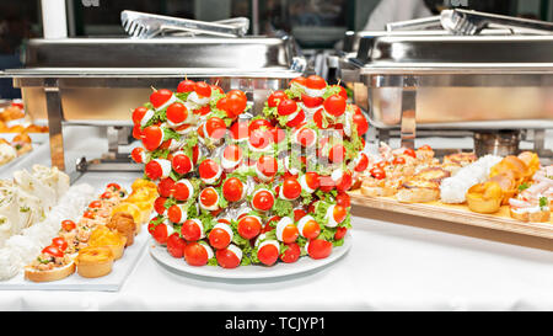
1. How far is the metal serving tongs at (180, 25) from the toasted bread slice at (49, 273)? Answer in m.
Around 0.71 m
2. How far is the round white plate at (247, 271) from the small sandwich at (49, 266)? Answer in m.
Around 0.28 m
3. How far is the appetizer platter at (250, 176) from the spot at (170, 80)? Answer in m.
Around 0.47 m
4. How far is the spot at (128, 76) from the spot at (58, 56)? Answer in m.
Around 0.16 m
5. What's the camera's distance to the metal serving tongs at (180, 25)? Answer in m.
Around 1.75 m
6. Estimate the camera's range to the small sandwich at (49, 266). Answer in m.
Around 1.22 m
7. Less than 3 m from the camera: is that where the toasted bread slice at (49, 273) is? Return a boolean.
True
8. The round white plate at (247, 271) vs the spot at (170, 80): is the first one farther from the camera? Return a boolean.
False
